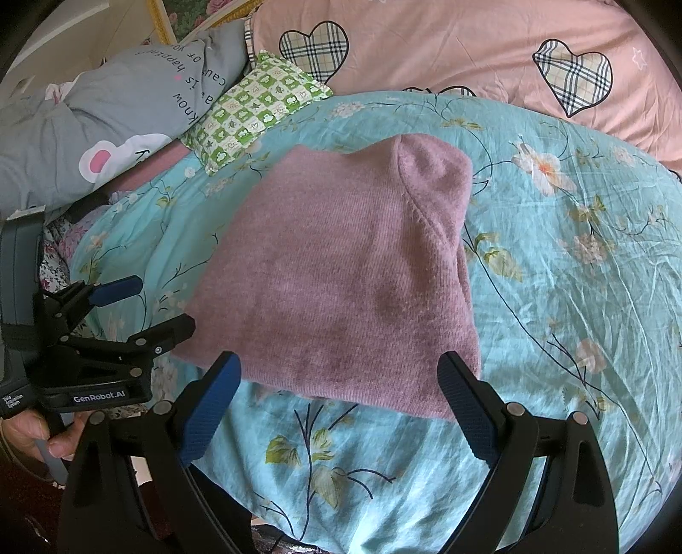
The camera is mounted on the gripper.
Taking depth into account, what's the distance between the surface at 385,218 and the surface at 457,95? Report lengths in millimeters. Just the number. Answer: 443
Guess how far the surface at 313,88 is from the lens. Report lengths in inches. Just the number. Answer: 20.7
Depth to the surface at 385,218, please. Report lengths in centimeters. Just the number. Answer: 19.5
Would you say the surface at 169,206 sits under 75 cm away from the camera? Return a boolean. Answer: true
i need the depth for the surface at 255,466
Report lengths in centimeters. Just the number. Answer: 15.4
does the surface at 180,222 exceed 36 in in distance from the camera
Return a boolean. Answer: false
